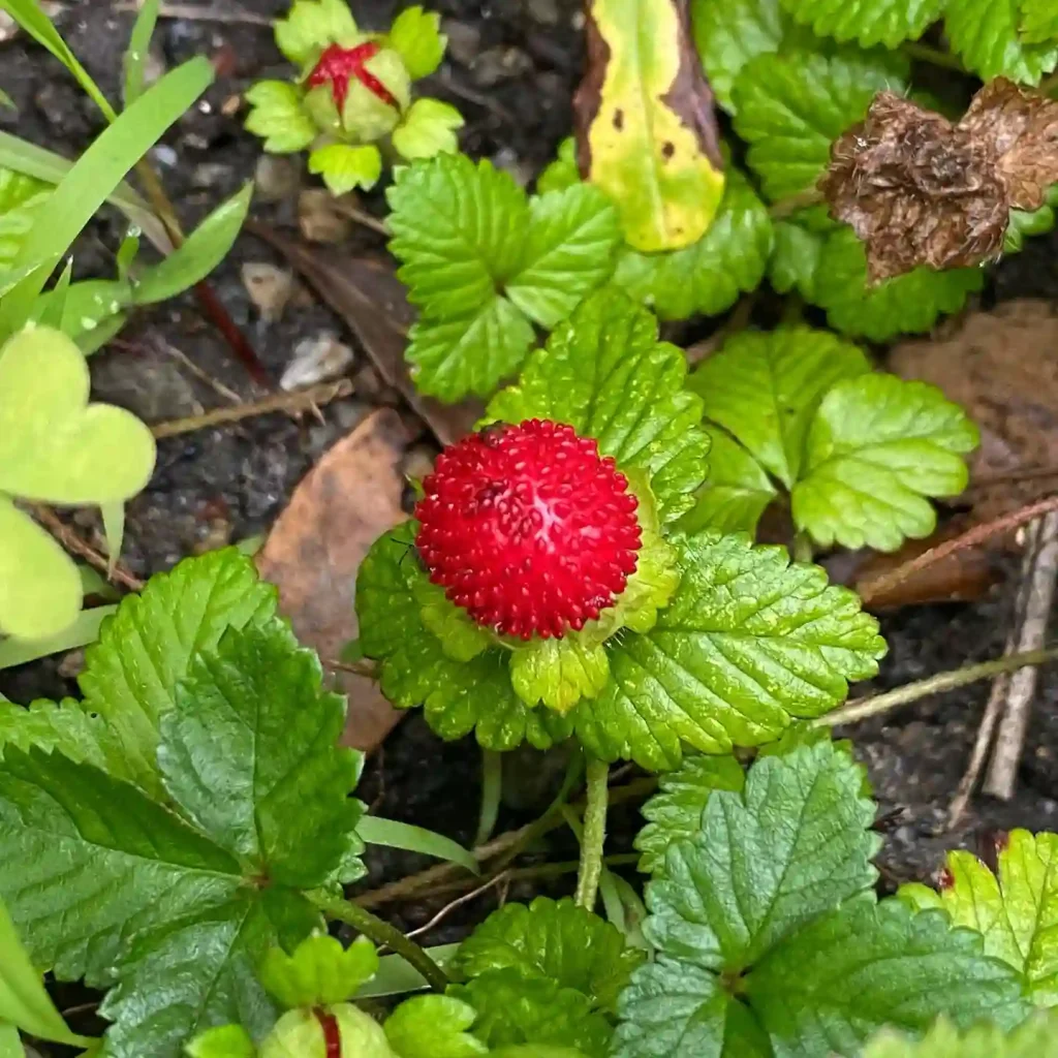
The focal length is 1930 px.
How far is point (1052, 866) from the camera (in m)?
0.114
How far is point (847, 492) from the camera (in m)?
0.126
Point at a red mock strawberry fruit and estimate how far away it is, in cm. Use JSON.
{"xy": [529, 529], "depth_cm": 9.9}
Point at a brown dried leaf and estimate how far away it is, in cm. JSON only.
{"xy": [337, 555], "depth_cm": 13.3}
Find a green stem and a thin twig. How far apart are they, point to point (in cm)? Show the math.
Green stem: pixel (592, 834), depth ≈ 11.7 cm
Thin twig: pixel (257, 408), depth ≈ 13.6 cm
Difference in the image plane ≈ 3.5 cm
Depth difference = 13.6 - 11.7 = 1.9 cm
Straight-line distance = √(difference in the image plane² + depth difference²) = √(3.5² + 1.9²) = 4.0 cm
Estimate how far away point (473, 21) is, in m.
0.141
